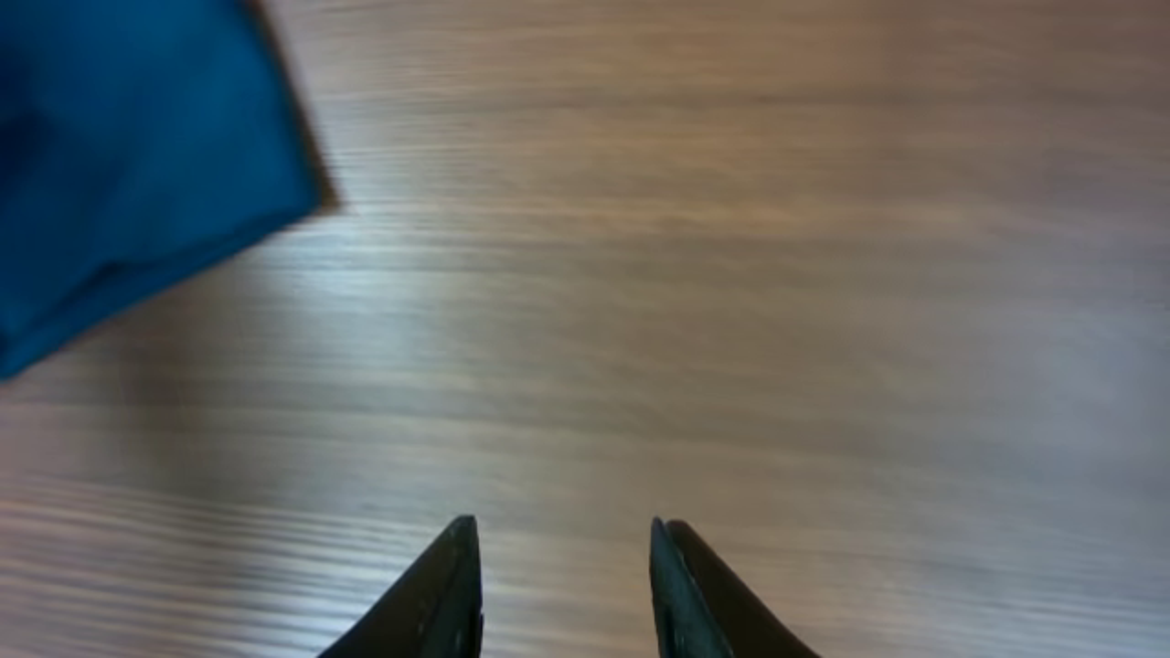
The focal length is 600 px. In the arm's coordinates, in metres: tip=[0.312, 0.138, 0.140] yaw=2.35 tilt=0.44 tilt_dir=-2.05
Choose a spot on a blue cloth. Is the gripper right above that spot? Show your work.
Blue cloth: at (156, 172)
Spot straight below the gripper: (633, 408)
Gap right in the picture ≈ -0.223 m
Gap up in the picture ≈ 0.105 m
Picture right, in the arm's axes = (cos(yaw), sin(yaw)) = (cos(2.35), sin(2.35)) = (-0.703, 0.711)
Picture up, in the arm's axes = (-sin(yaw), cos(yaw)) = (-0.711, -0.703)
Move = gap right * picture right + gap up * picture up = -0.223 * (-0.703, 0.711) + 0.105 * (-0.711, -0.703) = (0.082, -0.232) m
Goal = tip + move = (0.312, 0.138) + (0.082, -0.232) = (0.394, -0.094) m
Length of the move = sqrt(0.082^2 + (-0.232)^2) = 0.246 m
Lined up (within 0.02 m)? 0.246 >= 0.02, so no
